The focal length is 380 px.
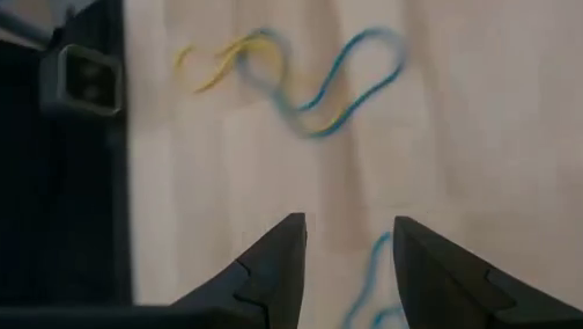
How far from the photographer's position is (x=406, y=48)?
0.670ft

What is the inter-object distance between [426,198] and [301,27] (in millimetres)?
132

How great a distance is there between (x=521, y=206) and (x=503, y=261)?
2.7 cm

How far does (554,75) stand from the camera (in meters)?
0.168

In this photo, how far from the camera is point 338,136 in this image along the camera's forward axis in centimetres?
21.8

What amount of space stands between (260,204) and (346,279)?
7.1 cm

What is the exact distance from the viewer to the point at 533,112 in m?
0.171

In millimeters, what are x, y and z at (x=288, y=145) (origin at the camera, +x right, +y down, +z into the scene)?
(-1, -12, 234)

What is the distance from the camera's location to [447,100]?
19.1 centimetres

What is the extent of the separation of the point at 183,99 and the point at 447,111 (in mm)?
185

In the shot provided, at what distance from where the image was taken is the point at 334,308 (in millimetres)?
208

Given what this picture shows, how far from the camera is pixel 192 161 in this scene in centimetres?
27.0

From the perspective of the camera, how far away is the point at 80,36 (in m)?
0.296

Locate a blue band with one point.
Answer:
[354,314]

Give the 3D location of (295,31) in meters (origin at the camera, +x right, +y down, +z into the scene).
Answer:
(0.003, -0.085, 0.240)

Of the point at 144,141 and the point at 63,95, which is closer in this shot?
the point at 63,95

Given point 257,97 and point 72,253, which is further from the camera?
point 72,253

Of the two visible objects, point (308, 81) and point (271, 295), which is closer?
point (271, 295)
